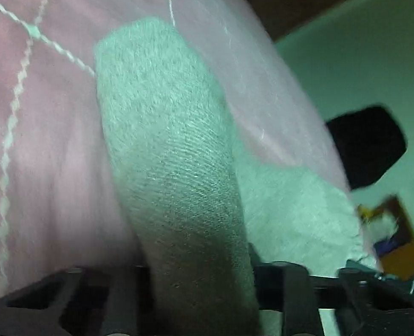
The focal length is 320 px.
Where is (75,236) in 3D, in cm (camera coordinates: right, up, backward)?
(-5.3, -2.8, -12.0)

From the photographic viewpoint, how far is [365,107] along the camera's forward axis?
2.461m

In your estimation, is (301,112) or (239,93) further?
(301,112)

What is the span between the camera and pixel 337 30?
274.9cm

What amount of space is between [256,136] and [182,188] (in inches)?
11.97

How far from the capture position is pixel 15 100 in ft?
0.391

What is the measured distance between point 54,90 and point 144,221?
87 mm

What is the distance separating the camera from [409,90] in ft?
7.370

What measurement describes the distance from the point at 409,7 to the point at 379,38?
19.78 inches

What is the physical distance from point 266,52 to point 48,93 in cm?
79.9

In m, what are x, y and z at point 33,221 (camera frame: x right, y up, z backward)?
(-0.065, -0.020, -0.106)

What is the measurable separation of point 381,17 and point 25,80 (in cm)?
325.6

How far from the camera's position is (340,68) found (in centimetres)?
266.0

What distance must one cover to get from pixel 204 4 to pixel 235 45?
0.097 m

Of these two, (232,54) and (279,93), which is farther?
(279,93)

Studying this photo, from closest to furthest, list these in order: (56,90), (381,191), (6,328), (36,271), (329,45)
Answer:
(6,328) < (36,271) < (56,90) < (381,191) < (329,45)

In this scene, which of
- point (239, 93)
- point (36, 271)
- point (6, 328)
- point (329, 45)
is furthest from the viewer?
point (329, 45)

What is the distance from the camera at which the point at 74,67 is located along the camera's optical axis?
166 millimetres

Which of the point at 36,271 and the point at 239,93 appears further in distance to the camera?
the point at 239,93

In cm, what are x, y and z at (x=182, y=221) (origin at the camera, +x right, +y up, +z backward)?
(-0.8, -1.8, -10.5)

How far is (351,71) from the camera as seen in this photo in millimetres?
2597

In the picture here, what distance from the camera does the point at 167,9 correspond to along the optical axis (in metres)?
0.361

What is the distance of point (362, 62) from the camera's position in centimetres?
254.8
